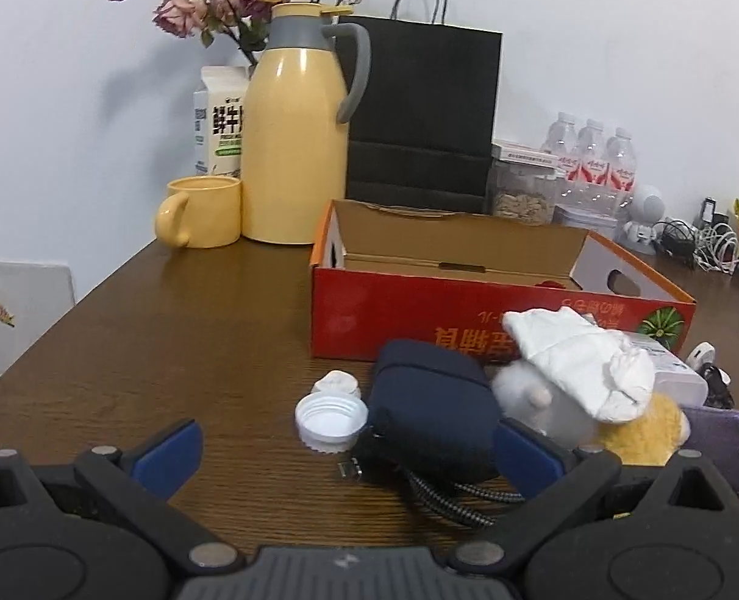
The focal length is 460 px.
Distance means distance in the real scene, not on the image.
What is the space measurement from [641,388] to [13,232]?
114.7 centimetres

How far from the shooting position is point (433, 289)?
0.995 ft

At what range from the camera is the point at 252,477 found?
0.714 ft

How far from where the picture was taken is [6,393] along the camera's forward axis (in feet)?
0.785

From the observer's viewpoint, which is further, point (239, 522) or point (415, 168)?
point (415, 168)

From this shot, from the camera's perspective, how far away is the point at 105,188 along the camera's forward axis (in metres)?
0.778

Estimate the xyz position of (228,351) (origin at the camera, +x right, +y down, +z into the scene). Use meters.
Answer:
(-0.105, 0.038, 0.327)

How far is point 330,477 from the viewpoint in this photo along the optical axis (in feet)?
0.735

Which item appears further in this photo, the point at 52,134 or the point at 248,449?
the point at 52,134

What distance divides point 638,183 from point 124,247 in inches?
41.17

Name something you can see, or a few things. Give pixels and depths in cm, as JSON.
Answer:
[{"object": "navy pouch", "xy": [427, 406], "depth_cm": 20.6}, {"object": "white cap", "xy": [331, 420], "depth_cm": 24.6}]

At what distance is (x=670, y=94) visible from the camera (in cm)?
70.6

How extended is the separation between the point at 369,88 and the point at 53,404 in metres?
0.586

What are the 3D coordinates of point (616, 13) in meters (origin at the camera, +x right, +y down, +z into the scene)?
(0.478, -0.548, 0.648)

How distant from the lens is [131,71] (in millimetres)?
690

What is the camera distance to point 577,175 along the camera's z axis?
73.2 cm

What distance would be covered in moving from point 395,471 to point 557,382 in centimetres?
9.8

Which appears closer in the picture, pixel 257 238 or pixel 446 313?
pixel 446 313
